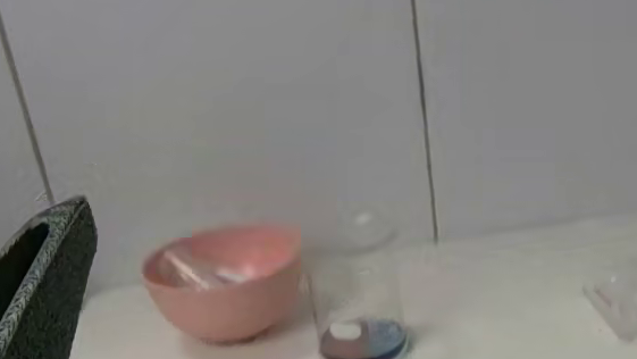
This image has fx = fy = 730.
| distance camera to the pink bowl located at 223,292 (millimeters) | 598 |
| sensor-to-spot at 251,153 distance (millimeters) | 775 |
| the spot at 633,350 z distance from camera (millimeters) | 544 |
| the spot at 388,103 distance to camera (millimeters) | 758 |
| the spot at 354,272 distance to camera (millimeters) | 655 |
